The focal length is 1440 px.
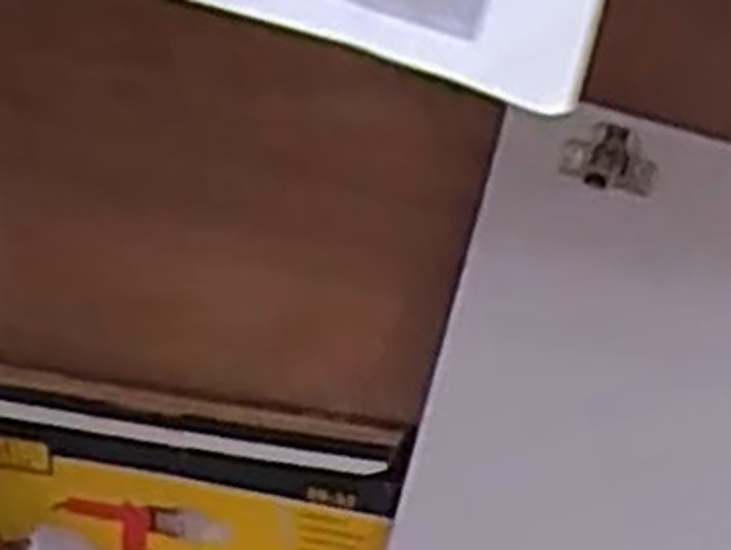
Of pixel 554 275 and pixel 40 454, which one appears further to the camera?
pixel 40 454

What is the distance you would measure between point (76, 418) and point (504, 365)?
1.024 feet

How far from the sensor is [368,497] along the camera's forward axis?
102.7 cm

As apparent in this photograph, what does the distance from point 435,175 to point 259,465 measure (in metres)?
0.247

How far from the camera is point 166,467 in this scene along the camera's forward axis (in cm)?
106.4

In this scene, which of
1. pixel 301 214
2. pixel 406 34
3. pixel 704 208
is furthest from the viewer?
pixel 301 214

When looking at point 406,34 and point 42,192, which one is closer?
point 406,34

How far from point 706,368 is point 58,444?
1.565ft

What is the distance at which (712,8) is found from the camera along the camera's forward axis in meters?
0.844

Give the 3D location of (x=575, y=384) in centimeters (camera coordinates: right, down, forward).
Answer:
(14.7, 7.6, 99.2)

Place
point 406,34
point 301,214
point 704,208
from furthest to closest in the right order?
point 301,214
point 704,208
point 406,34

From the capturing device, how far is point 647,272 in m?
0.964

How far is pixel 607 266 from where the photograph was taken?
0.965 metres

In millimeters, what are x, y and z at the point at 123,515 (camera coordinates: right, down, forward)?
(-185, 184, 1101)

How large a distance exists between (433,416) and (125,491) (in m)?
0.247

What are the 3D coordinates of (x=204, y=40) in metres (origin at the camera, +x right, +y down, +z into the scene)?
(-0.103, -0.149, 0.947)

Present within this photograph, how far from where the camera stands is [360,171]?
1.002 meters

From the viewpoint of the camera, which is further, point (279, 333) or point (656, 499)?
point (279, 333)

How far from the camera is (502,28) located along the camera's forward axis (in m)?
0.378

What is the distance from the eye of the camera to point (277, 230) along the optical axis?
42.13 inches

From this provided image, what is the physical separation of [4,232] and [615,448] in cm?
53.5

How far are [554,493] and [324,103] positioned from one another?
0.319 m

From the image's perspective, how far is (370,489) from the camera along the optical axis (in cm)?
102.2
